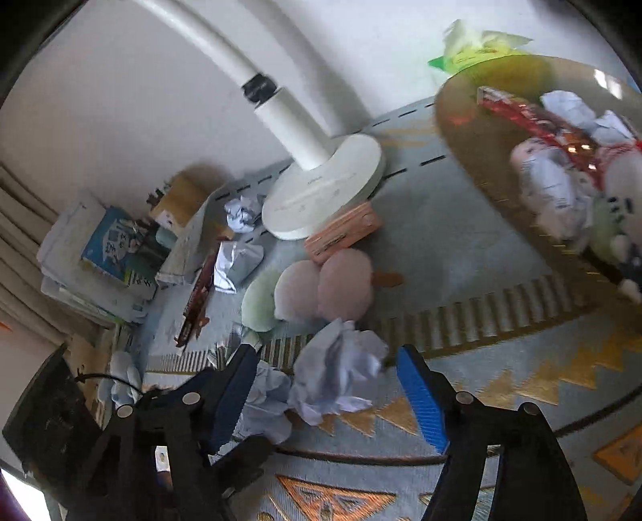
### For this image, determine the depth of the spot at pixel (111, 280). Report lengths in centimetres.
Roughly 39.0 centimetres from the viewpoint.

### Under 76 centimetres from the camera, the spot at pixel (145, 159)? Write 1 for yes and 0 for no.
1

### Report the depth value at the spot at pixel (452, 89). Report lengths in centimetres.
Around 11.9 centimetres.

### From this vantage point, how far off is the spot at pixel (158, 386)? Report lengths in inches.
I'd say 11.1 inches.

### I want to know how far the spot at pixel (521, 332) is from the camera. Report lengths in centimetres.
Roughly 9.9 centimetres from the viewpoint.

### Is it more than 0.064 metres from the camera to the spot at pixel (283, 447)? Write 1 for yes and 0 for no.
1

